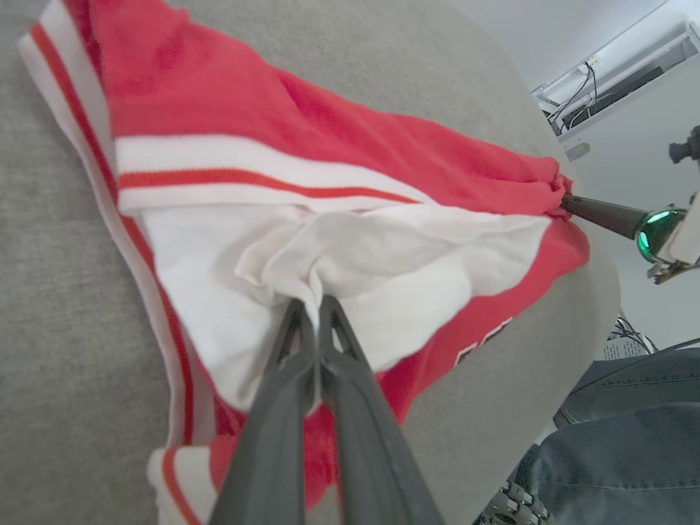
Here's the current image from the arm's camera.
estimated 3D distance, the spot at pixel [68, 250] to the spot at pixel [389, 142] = 16cm
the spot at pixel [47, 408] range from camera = 9cm
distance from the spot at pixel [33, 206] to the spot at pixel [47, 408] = 6cm
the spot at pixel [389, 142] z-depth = 21cm
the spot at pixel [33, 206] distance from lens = 10cm
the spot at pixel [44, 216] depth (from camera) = 10cm
